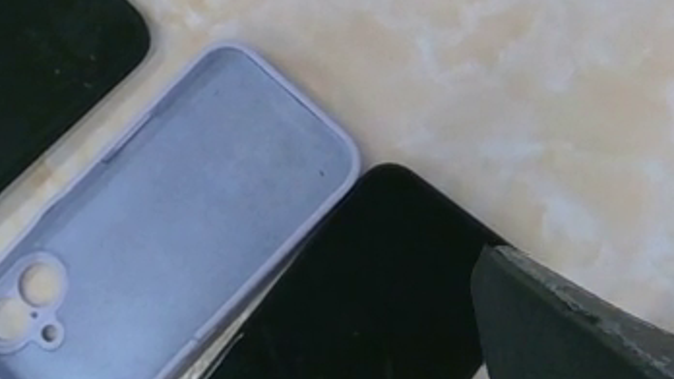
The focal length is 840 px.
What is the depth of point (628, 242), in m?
0.290
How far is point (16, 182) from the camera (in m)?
0.324
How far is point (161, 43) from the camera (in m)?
0.330
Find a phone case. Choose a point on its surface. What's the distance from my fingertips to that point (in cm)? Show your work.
Where the fingertips would meet: pixel (226, 268), depth ≈ 14.9 cm
Phone case: pixel (171, 229), depth ≈ 30.9 cm
Forward = object depth − fingertip depth = 30.9 − 14.9 = 16.0 cm
Right of the fingertips ≈ -2.4 cm
Down from the fingertips ≈ 0.8 cm
Distance = √(forward² + right² + down²) = √(16.0² + (-2.4)² + 0.8²) = 16.2 cm
